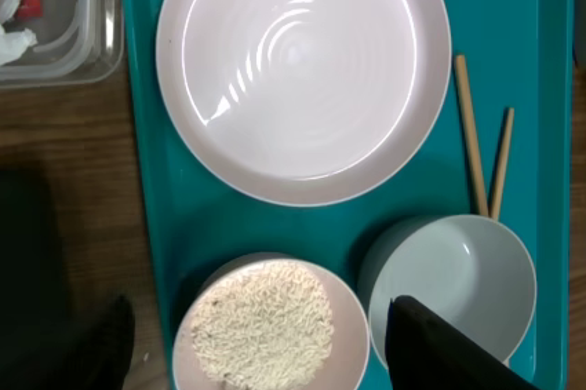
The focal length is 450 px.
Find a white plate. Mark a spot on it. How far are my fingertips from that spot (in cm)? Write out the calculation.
Where the fingertips would meet: at (258, 314), depth ≈ 9.5 cm
White plate: at (305, 32), depth ≈ 28.6 cm
Ahead = object depth - fingertip depth = 28.6 - 9.5 = 19.1 cm
Right of the fingertips ≈ 2.8 cm
Down from the fingertips ≈ -11.3 cm
Straight-line distance = √(ahead² + right² + down²) = √(19.1² + 2.8² + (-11.3)²) = 22.4 cm
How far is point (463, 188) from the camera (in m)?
0.329
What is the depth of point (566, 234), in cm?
33.7
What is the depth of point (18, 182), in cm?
26.7
